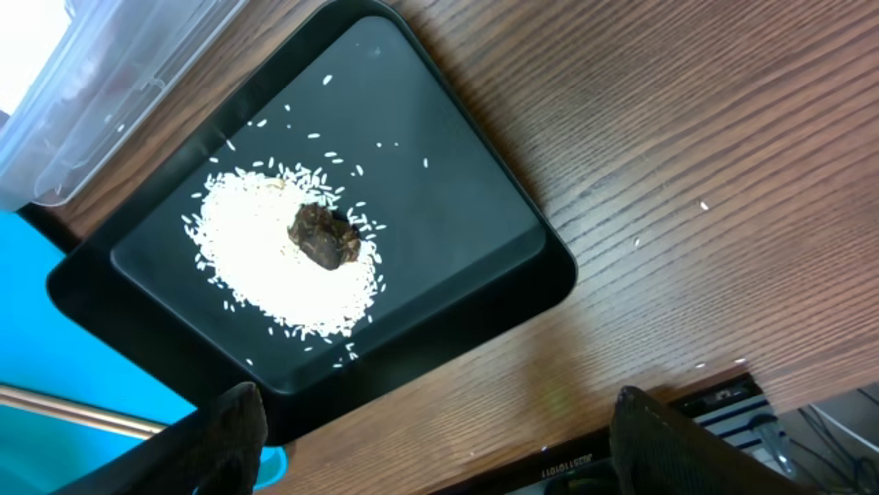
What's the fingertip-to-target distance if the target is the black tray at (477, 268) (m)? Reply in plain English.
The separation between the fingertips and the black tray at (477, 268) measures 0.196 m.
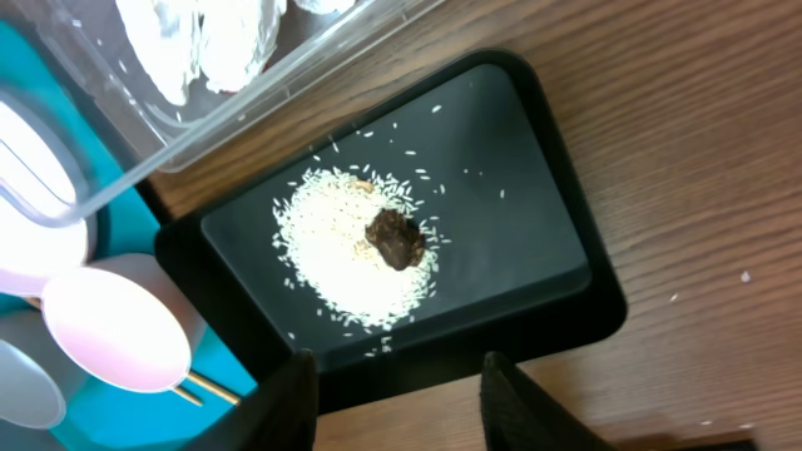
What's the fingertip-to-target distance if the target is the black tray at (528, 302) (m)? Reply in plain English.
The separation between the fingertips and the black tray at (528, 302) measures 0.217 m.
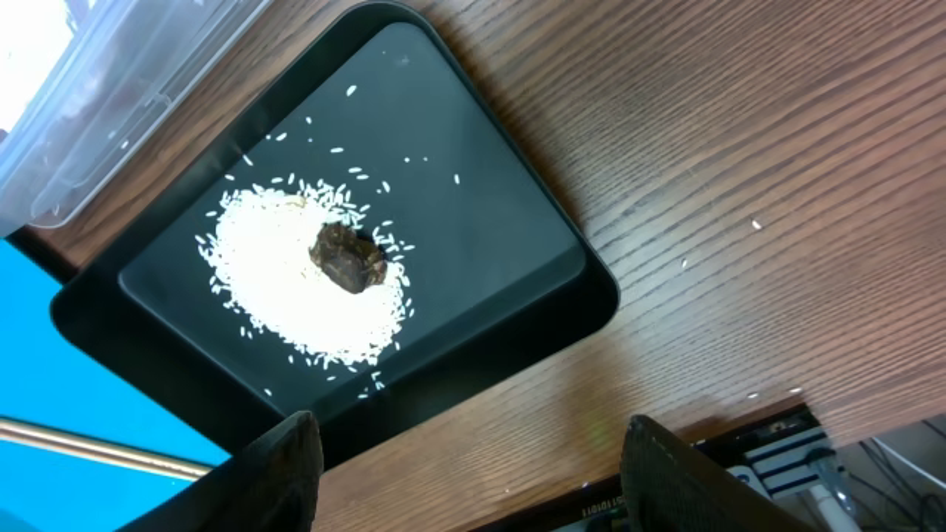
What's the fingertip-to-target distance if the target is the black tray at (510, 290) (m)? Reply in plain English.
The separation between the fingertips and the black tray at (510, 290) measures 0.195 m.
